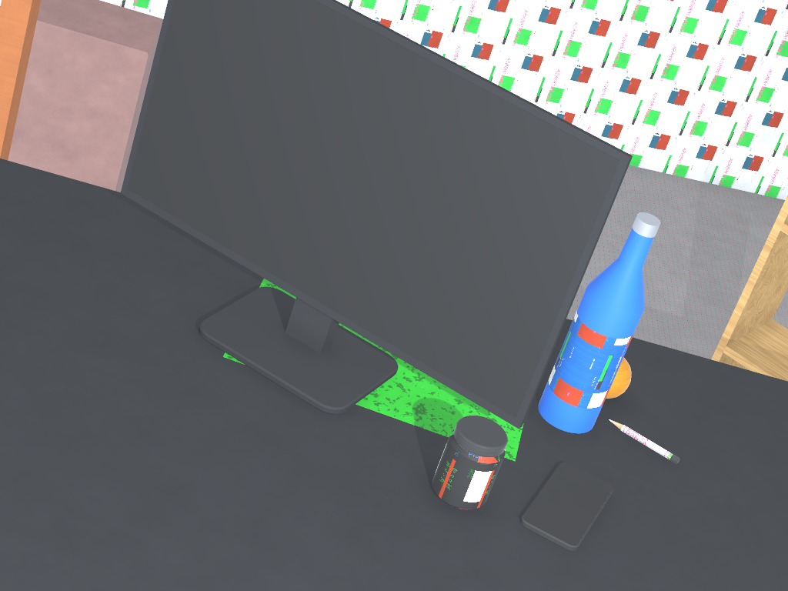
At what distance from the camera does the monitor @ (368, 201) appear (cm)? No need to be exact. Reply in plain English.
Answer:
The image puts the monitor @ (368, 201) at a depth of 215 centimeters.
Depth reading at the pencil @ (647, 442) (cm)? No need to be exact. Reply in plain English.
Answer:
From where the picture was taken, the pencil @ (647, 442) is about 233 centimeters away.
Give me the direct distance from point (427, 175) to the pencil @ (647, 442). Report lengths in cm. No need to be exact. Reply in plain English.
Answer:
Point (427, 175) and the pencil @ (647, 442) sit about 49 centimeters from each other.
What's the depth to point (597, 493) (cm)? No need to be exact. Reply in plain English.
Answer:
The image puts point (597, 493) at a depth of 220 centimeters.
